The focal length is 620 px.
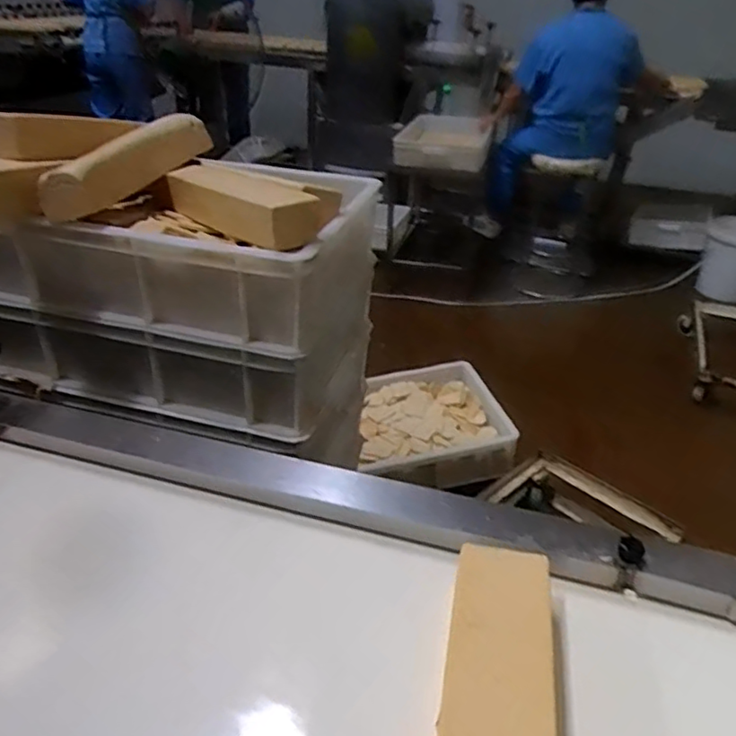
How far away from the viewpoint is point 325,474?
2.387 feet

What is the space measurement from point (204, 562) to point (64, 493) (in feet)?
0.595

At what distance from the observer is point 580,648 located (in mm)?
539

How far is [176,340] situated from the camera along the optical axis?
0.878 metres

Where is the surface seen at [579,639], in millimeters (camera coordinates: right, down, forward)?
(185, 238, 547)

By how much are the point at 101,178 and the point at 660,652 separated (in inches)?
32.87

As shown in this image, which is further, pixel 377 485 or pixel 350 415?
pixel 350 415

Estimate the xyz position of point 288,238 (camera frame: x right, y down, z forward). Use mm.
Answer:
(-102, -166, 788)

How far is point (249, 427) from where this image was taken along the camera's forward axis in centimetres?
89.6

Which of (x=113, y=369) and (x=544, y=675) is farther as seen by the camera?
(x=113, y=369)

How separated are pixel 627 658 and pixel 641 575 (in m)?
0.077

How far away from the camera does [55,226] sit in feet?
2.649

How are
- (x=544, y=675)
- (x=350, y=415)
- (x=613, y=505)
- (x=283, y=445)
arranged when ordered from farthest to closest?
(x=613, y=505), (x=350, y=415), (x=283, y=445), (x=544, y=675)

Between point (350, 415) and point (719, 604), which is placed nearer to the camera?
point (719, 604)

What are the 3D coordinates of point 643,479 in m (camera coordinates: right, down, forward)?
(0.958, 0.389, 2.172)

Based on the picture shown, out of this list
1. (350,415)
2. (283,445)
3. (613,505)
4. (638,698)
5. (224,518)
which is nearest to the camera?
(638,698)

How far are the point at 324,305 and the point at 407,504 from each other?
32.1cm

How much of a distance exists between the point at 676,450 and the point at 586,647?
192.2 centimetres

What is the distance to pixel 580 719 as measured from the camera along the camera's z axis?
19.20 inches

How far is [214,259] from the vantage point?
787 millimetres

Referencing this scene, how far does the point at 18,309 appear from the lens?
907mm

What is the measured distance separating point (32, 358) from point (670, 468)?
2.021 metres

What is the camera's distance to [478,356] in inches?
112.26
